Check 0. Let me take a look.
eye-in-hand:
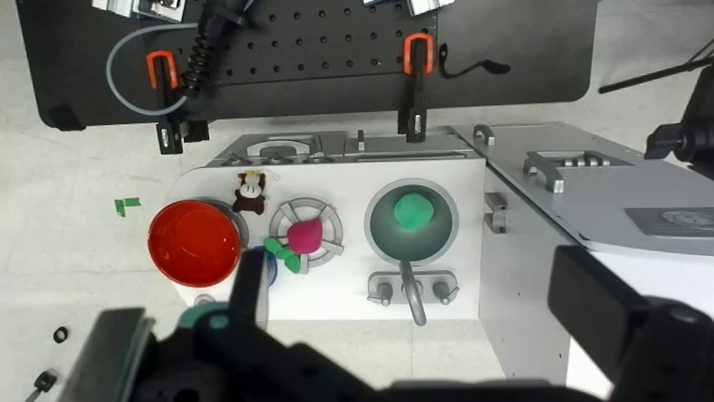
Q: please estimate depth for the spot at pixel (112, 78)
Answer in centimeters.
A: 67.8 centimeters
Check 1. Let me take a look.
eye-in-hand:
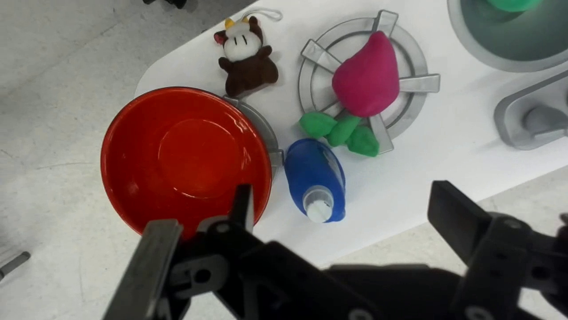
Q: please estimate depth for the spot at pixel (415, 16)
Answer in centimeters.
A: 32.6 centimeters
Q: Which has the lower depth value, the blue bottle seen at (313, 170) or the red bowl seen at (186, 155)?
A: the blue bottle
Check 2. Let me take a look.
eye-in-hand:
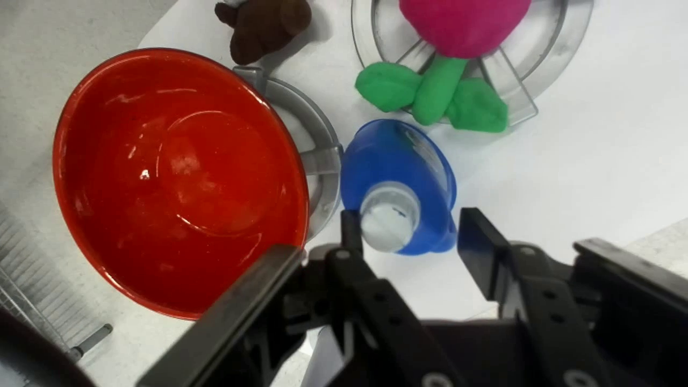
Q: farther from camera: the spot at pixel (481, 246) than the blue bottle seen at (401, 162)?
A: no
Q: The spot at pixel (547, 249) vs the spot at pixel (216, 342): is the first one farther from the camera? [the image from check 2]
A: yes
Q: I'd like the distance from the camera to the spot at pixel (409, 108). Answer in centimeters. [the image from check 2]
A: 24.0 centimeters
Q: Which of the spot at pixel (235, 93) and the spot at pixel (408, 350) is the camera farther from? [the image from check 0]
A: the spot at pixel (408, 350)
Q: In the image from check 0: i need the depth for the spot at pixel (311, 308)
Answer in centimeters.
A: 97.7 centimeters
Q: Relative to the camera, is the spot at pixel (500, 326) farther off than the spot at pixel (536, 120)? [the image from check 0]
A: no
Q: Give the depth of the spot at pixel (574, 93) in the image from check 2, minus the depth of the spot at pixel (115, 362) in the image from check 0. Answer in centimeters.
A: 13.7 centimeters
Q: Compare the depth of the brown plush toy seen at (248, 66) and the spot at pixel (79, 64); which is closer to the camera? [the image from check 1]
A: the brown plush toy seen at (248, 66)
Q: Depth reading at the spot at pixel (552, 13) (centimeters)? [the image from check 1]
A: 31.4 centimeters
